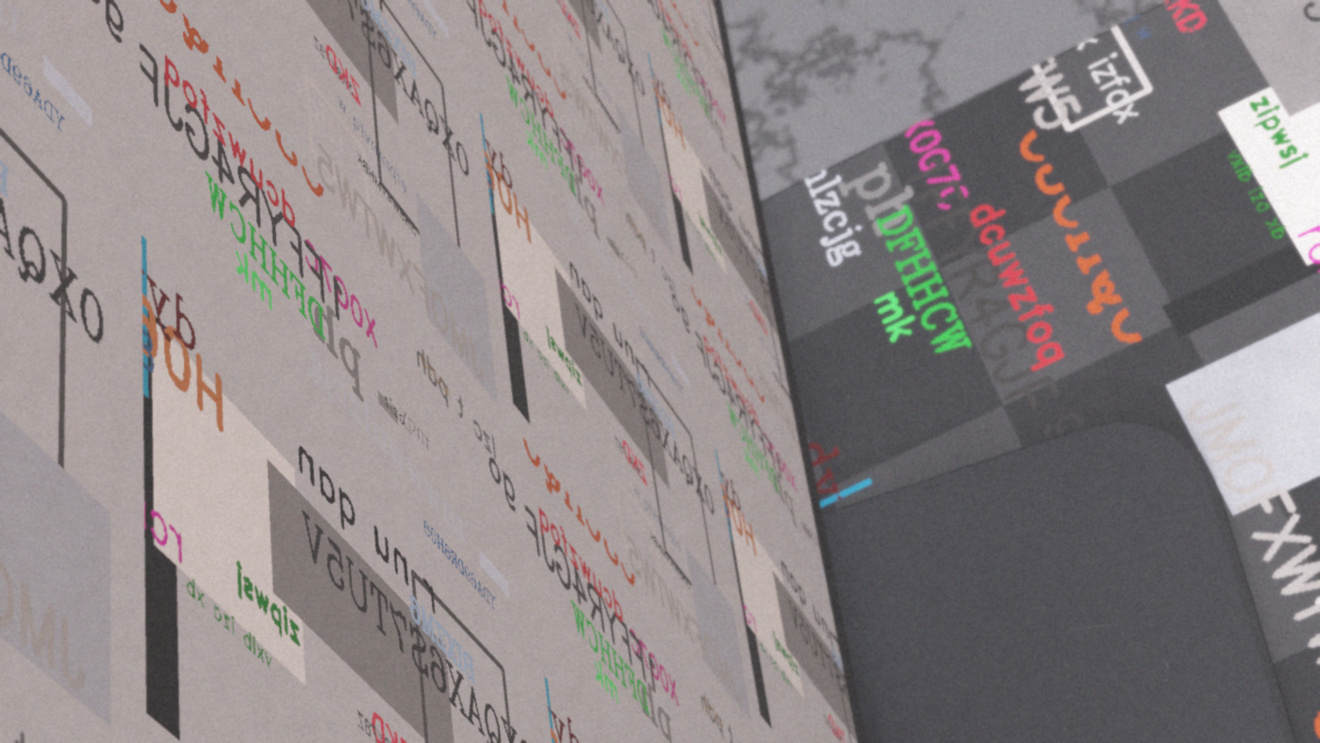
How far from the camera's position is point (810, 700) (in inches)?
20.64

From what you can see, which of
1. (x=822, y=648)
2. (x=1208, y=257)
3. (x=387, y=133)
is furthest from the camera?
(x=1208, y=257)

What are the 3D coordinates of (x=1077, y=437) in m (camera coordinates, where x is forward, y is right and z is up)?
(0.663, 0.103, -0.016)

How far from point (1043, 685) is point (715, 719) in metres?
0.20

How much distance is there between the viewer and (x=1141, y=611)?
63.0cm

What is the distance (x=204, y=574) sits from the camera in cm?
27.6

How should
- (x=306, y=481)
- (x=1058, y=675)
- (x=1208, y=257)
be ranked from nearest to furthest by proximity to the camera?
(x=306, y=481)
(x=1058, y=675)
(x=1208, y=257)

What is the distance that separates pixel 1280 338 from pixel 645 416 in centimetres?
25.0

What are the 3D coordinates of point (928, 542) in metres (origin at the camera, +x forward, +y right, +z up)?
(0.663, 0.066, -0.042)

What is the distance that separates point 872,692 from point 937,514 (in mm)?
50

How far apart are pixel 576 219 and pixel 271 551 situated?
187 millimetres

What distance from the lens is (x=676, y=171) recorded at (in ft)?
1.87

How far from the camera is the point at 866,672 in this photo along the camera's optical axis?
0.65 metres

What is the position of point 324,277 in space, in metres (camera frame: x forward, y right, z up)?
(0.340, -0.042, 0.012)

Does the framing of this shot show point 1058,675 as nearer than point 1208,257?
Yes

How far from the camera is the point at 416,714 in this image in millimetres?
320

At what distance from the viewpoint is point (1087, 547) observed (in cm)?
64.5

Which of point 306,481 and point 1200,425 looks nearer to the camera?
point 306,481

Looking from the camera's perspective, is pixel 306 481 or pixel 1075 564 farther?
pixel 1075 564

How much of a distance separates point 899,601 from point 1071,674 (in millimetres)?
50

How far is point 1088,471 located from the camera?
65.6cm

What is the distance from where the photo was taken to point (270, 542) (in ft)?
0.97

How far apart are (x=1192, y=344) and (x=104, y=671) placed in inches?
18.46
